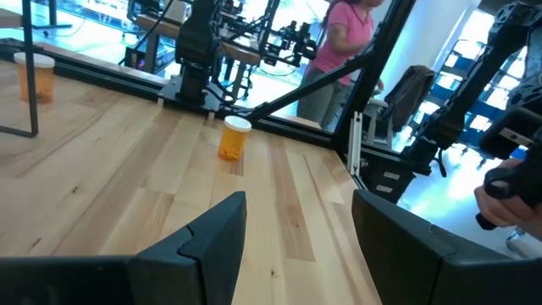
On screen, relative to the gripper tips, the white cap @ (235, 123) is higher.
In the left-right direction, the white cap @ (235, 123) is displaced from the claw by 7.3 centimetres to the left.
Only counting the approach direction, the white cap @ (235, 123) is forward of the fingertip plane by 34.0 centimetres.
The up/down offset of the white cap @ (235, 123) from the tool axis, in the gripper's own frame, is 4.8 centimetres down.
